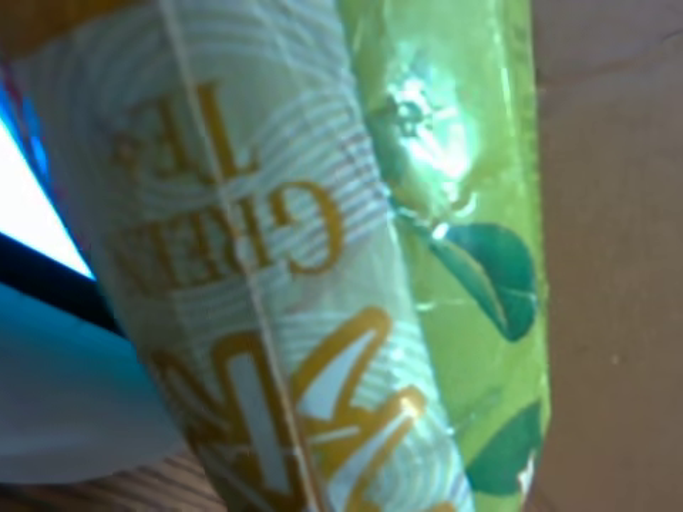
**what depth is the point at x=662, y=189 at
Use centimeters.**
20.3 centimeters

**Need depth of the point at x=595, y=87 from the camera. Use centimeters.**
17.9 centimeters

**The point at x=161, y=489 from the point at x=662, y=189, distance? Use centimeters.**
23.7 centimeters

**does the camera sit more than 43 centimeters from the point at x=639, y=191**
no

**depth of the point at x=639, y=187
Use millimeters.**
206 millimeters

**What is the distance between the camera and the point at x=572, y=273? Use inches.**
10.1 inches

